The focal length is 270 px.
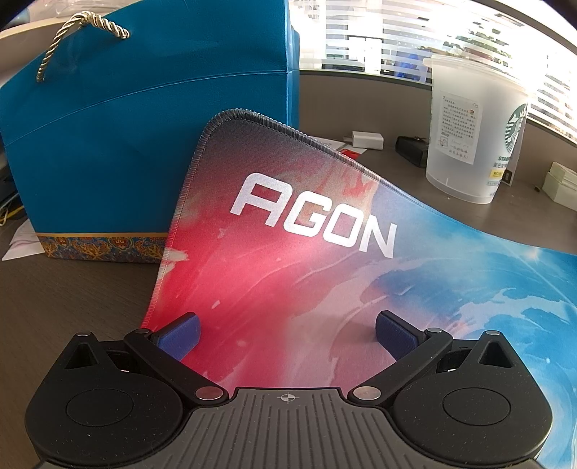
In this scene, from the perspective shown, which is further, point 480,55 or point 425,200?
point 480,55

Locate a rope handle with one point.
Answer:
(61, 36)

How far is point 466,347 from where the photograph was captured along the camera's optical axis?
0.078 meters

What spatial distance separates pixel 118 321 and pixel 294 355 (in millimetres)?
119

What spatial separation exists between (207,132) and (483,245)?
0.246 m

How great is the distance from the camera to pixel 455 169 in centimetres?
27.8

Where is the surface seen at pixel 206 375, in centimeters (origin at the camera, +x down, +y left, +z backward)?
(6.6, 4.4, -12.7)

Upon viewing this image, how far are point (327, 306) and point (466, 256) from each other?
135 mm

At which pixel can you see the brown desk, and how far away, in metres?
(73, 296), 0.164 metres

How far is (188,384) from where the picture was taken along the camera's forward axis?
0.065 metres

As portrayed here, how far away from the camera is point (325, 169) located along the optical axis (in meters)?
0.153

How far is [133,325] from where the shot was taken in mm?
150

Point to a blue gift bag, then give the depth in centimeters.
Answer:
(118,144), 13.2 centimeters

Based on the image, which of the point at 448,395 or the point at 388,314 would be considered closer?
the point at 448,395

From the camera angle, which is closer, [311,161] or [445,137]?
[311,161]

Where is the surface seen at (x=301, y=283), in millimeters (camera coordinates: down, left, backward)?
(22, -8, -177)

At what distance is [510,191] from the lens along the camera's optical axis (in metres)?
0.332

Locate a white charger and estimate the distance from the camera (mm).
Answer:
(366, 140), 413 mm

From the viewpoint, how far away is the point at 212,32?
0.315ft

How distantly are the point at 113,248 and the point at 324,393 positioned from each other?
198 mm

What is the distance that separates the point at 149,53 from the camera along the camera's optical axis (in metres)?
0.100
